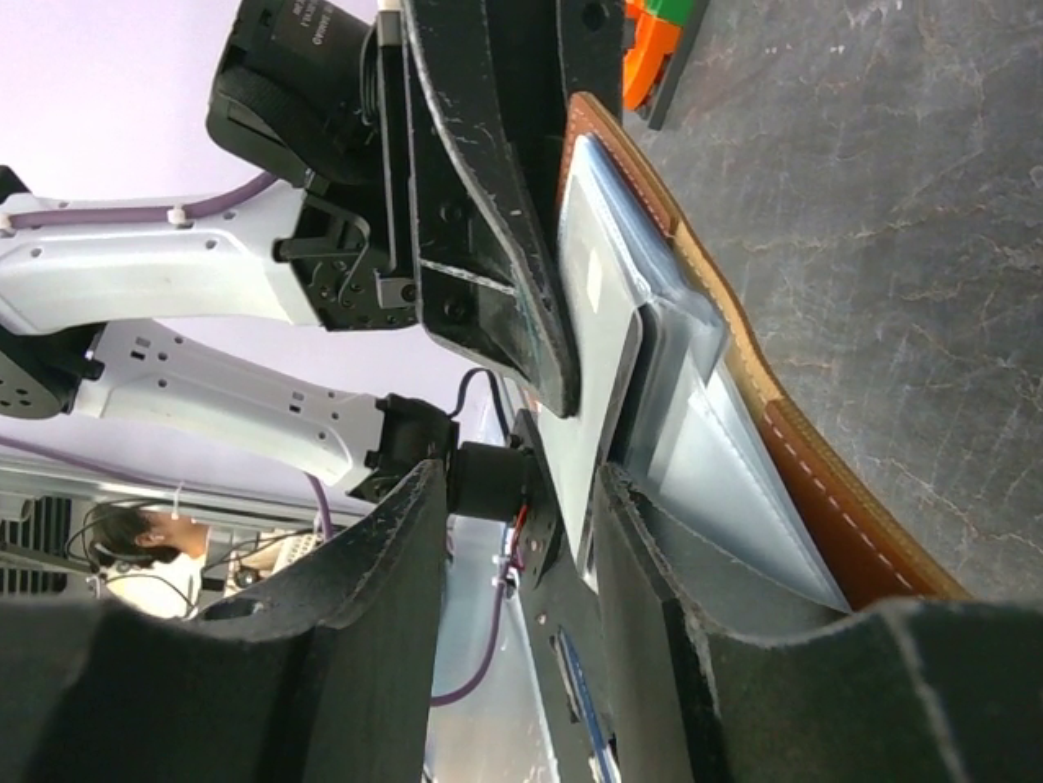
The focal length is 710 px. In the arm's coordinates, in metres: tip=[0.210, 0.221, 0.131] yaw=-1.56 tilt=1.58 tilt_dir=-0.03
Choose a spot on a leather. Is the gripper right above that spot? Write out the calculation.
Leather: pixel (878, 561)
Spot straight below the gripper: (984, 561)
Error right in the image ≈ 0.053 m (as if seen from straight overhead; perspective puts the point's pixel left of the landing spot)
Error up in the image ≈ -0.043 m
Image right, in the arm's axes = (cos(yaw), sin(yaw)) = (cos(-1.56), sin(-1.56)) = (0.011, -1.000)
Image up, in the arm's axes = (-sin(yaw), cos(yaw)) = (1.000, 0.011)
Move = error right × image right + error up × image up = 0.053 × (0.011, -1.000) + (-0.043) × (1.000, 0.011) = (-0.042, -0.053) m
Goal = tip + move = (0.210, 0.221) + (-0.042, -0.053) = (0.168, 0.168) m
Distance to move = √((-0.042)² + (-0.053)²) = 0.068 m
Lined up (within 0.02 m)? 0.068 ≥ 0.02, so no
